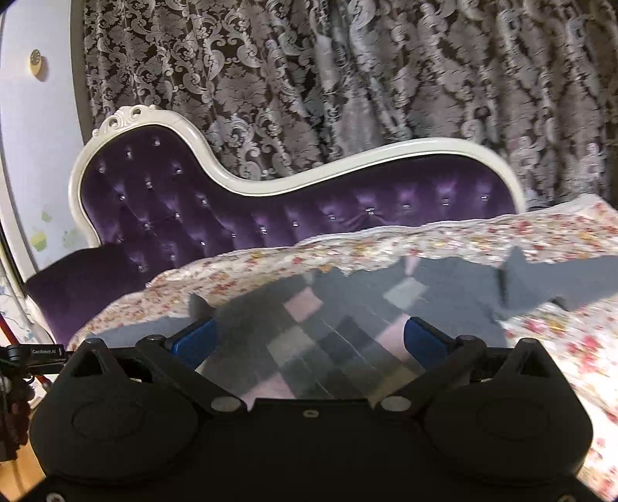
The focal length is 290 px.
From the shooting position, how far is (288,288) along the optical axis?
48.2 cm

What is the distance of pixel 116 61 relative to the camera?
0.665 metres

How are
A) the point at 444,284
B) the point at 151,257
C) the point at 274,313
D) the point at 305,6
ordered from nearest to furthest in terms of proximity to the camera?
the point at 444,284
the point at 274,313
the point at 305,6
the point at 151,257

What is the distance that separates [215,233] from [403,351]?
614 mm

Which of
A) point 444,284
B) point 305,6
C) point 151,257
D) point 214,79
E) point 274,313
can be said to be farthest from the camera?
point 151,257

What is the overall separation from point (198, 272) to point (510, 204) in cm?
77.5

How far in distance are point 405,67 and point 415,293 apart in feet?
1.738

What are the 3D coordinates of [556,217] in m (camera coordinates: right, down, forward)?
(0.538, -0.080, 0.461)

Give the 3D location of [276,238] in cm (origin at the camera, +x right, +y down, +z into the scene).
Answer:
(-9.2, -4.1, 73.7)

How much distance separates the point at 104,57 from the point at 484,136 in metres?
1.232

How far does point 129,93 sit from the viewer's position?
2.378ft

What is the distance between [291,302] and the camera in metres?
0.442

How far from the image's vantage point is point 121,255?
2.287 feet

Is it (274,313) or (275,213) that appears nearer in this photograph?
(274,313)

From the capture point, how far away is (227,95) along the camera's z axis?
649mm

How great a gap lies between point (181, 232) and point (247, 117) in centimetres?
36.7

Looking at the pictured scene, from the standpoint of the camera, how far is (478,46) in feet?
1.519

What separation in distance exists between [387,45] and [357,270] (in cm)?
51.0

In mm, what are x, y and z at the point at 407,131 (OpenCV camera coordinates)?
(236, -304, 642)

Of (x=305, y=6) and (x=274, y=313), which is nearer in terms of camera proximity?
(x=274, y=313)

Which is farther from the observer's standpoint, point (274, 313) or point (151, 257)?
point (151, 257)

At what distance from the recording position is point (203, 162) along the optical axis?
73.6 cm

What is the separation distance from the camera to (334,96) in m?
0.584
